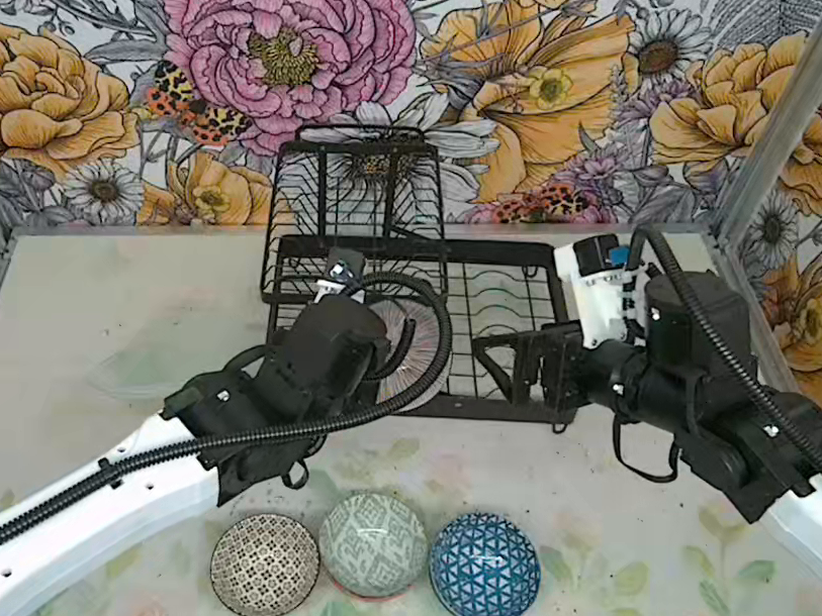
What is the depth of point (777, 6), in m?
0.996
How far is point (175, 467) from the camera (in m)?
0.495
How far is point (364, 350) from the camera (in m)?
0.559
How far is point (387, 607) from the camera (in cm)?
86.5
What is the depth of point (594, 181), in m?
1.219
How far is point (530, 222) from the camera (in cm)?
129.5
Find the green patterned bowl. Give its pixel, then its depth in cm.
(373, 545), 88.0 cm
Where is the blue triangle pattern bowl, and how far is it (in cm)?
(484, 571), 85.6 cm
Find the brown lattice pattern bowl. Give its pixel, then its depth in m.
(265, 566), 0.879 m
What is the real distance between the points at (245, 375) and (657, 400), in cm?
31.7
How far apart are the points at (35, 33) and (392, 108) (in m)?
0.493
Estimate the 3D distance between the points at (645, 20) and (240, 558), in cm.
84.8
